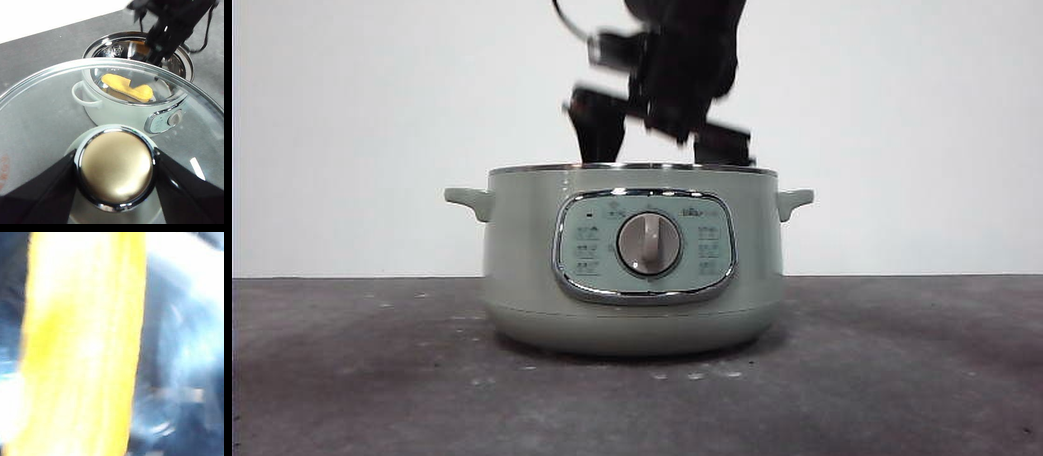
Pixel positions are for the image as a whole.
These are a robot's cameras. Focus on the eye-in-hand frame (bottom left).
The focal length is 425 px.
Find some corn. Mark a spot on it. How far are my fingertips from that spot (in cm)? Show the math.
Where the fingertips would meet: at (107, 397), depth ≈ 13.4 cm
Corn: at (78, 312), depth ≈ 16.3 cm
Forward = object depth - fingertip depth = 16.3 - 13.4 = 2.9 cm
Right of the fingertips ≈ -1.1 cm
Down from the fingertips ≈ -2.7 cm
Total distance = √(forward² + right² + down²) = √(2.9² + (-1.1)² + (-2.7)²) = 4.1 cm
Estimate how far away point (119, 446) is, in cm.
16.9
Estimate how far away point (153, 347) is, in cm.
22.5
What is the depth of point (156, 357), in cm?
22.5
